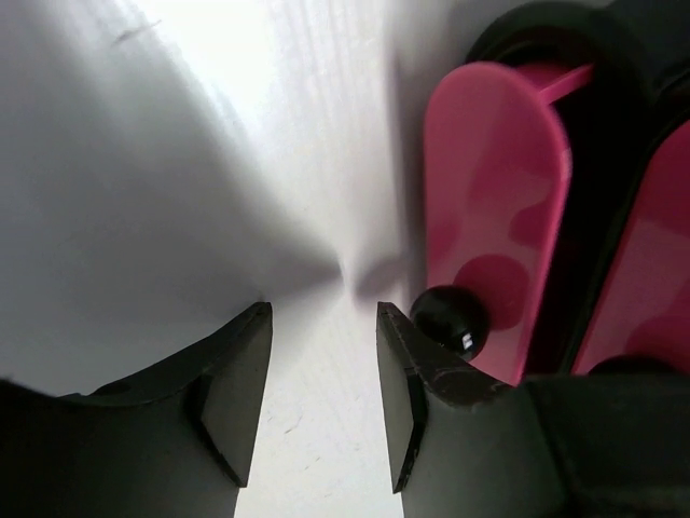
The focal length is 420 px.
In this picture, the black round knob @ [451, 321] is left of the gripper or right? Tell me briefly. To line up with the black round knob @ [451, 321], the gripper must shift right.
